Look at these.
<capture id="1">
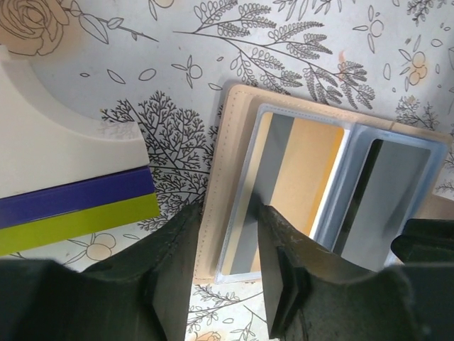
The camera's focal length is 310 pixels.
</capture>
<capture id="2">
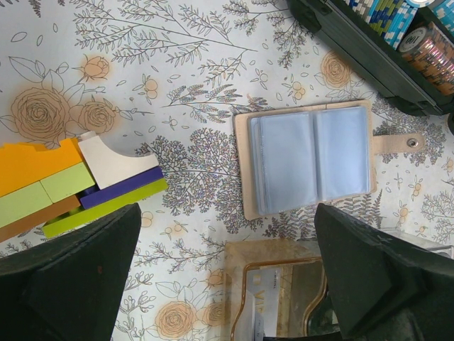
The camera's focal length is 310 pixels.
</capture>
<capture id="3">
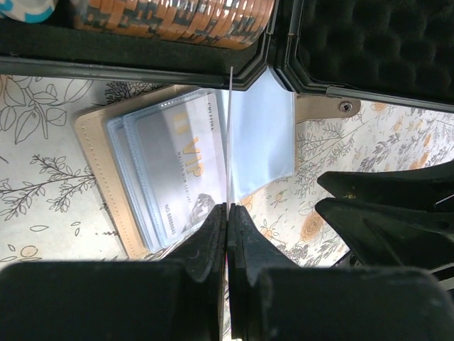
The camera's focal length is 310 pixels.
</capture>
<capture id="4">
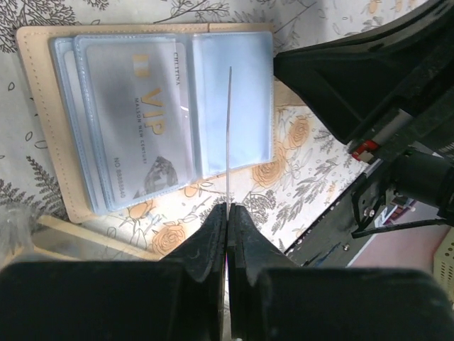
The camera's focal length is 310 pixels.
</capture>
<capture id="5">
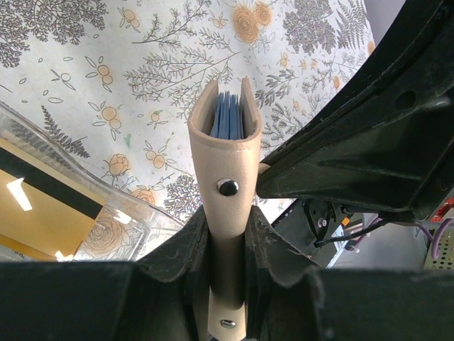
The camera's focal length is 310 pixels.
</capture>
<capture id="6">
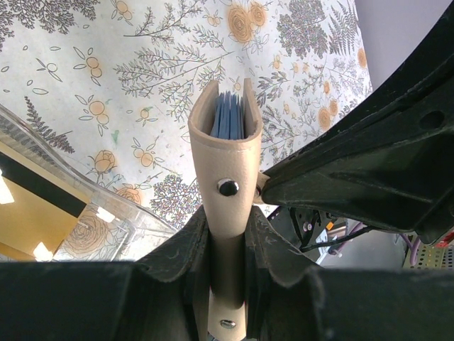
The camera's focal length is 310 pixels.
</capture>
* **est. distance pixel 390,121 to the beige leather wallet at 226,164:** 8 cm
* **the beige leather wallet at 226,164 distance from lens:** 9 cm
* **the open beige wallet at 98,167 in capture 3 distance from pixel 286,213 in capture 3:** 19 cm
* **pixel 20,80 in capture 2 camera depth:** 23 cm
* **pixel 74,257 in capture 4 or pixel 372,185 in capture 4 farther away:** Pixel 372,185 in capture 4
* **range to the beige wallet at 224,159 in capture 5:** 9 cm
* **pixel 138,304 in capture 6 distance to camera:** 4 cm
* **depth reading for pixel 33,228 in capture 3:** 16 cm
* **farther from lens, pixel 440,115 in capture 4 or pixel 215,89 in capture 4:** Pixel 215,89 in capture 4
